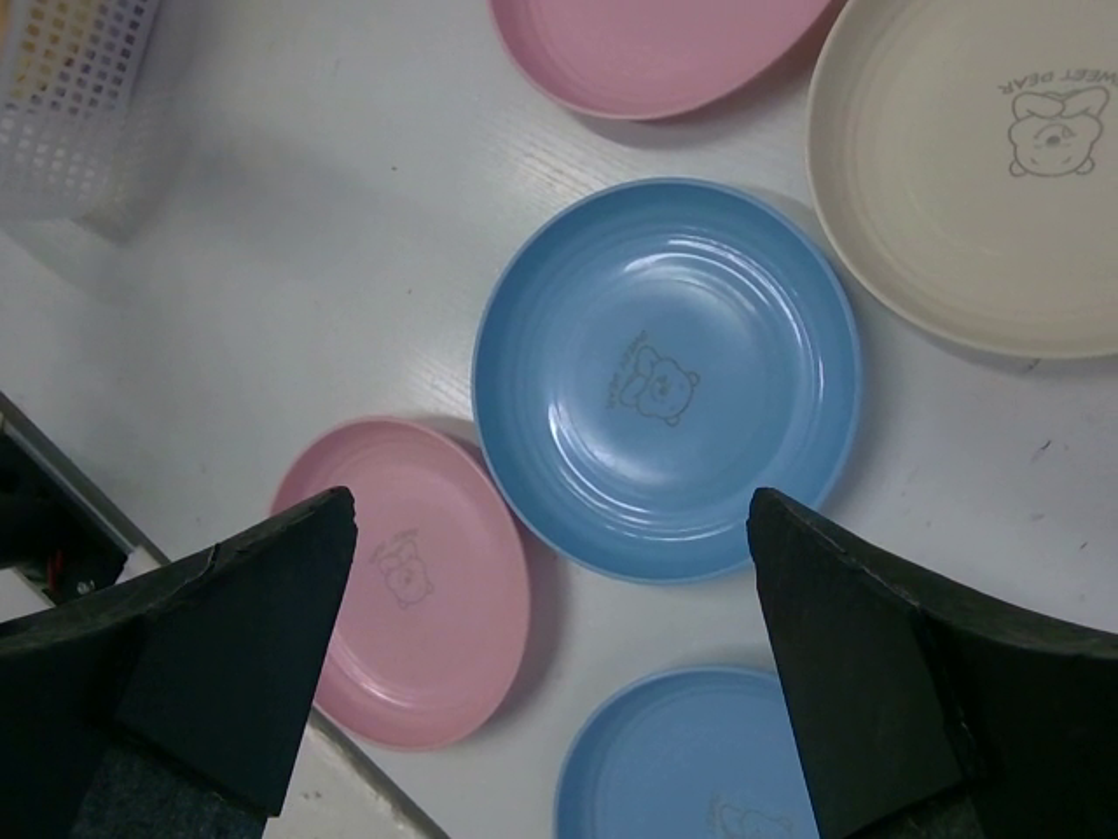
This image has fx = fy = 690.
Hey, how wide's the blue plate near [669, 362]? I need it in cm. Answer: ~19.6cm
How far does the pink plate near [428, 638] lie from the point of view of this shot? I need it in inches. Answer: ~16.6in
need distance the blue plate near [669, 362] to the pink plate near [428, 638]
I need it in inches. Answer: ~8.8in
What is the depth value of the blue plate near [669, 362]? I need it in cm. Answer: ~35.4cm
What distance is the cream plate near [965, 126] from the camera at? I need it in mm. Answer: ~297mm
